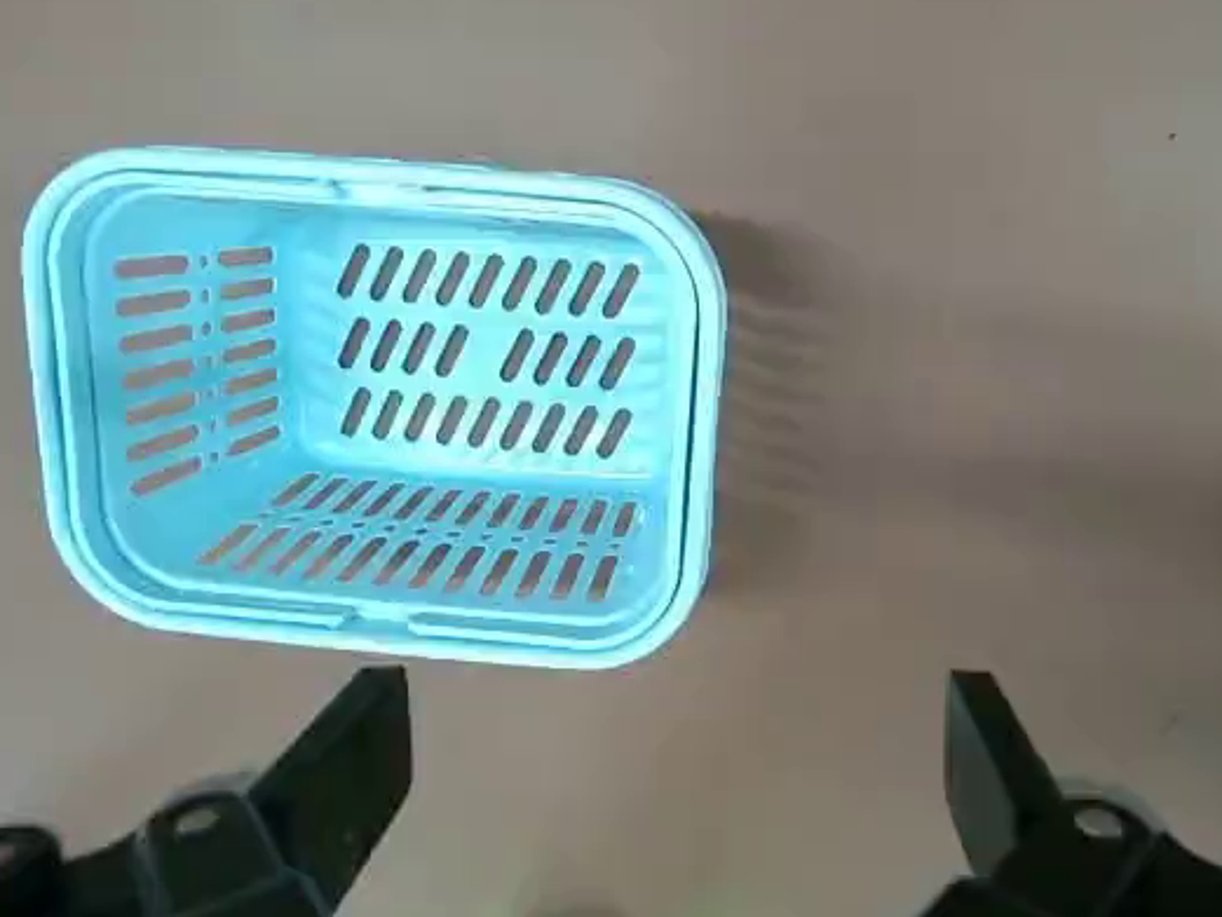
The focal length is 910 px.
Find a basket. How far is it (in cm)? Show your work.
Location: (683, 284)
Opposite edges: (34, 384), (717, 430)
Apparent size = √((717 − 34)² + (430 − 384)²) = 685 px
Physical size ≈ 32.4 cm
Depth = focal length × physical size / apparent size = 910 × 32.4 / 685 = 43.0 cm
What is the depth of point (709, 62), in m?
0.552
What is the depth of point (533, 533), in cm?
54.1
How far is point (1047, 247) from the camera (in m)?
0.567
